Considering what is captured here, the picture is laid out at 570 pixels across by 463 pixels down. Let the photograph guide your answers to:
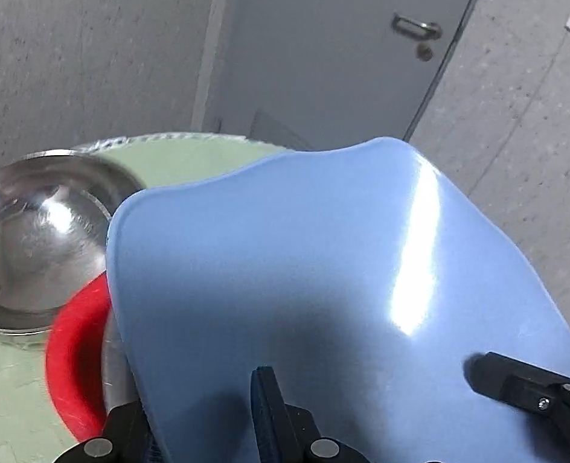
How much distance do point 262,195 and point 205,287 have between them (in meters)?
0.050

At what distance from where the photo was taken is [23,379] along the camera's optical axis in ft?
0.552

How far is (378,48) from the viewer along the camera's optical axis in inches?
41.60

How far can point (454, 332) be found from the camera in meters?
0.176

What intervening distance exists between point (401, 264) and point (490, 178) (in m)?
0.887

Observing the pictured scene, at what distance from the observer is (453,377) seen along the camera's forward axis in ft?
0.540

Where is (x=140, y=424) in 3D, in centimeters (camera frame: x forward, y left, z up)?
(8.2, 3.6, -4.9)

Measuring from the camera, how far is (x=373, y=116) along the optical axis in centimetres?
114.8

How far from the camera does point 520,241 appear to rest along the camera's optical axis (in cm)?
87.7

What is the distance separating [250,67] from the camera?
57.02 inches

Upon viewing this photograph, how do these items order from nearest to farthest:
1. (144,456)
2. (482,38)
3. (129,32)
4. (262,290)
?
1. (144,456)
2. (262,290)
3. (482,38)
4. (129,32)

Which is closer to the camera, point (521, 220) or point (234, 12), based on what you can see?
point (521, 220)

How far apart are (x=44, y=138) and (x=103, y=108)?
0.789 feet

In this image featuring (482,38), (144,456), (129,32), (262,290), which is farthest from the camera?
(129,32)

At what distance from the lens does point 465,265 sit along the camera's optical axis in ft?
0.608

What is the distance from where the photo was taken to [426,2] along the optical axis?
34.88 inches

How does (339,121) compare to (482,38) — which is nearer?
(482,38)

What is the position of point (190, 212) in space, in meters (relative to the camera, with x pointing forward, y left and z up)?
(0.143, 0.036, 0.008)

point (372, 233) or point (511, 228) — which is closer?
point (372, 233)

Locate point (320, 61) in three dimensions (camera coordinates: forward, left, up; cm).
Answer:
(122.2, -14.7, 59.2)

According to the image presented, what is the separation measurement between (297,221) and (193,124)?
5.126 ft

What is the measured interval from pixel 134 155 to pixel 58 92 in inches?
38.25

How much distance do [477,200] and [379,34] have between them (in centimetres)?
56.6
